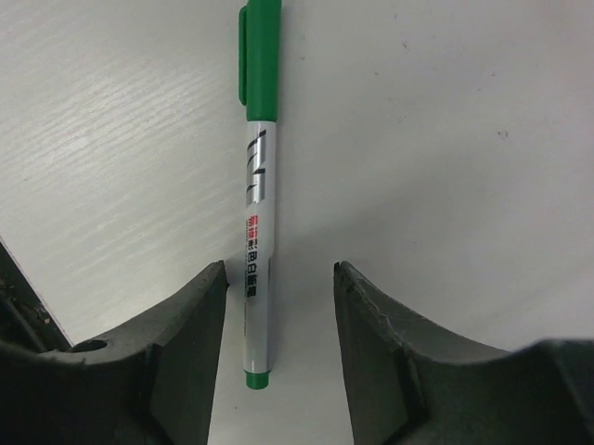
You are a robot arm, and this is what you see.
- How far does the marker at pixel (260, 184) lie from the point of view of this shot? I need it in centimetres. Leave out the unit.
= 14.7
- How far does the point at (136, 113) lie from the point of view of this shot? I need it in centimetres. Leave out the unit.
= 14.1
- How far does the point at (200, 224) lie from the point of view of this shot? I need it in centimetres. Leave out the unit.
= 14.9
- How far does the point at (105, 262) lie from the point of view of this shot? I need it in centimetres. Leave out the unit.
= 14.8
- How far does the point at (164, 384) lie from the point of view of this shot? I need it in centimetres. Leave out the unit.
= 7.1
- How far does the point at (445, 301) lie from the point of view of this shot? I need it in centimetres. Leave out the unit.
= 16.4
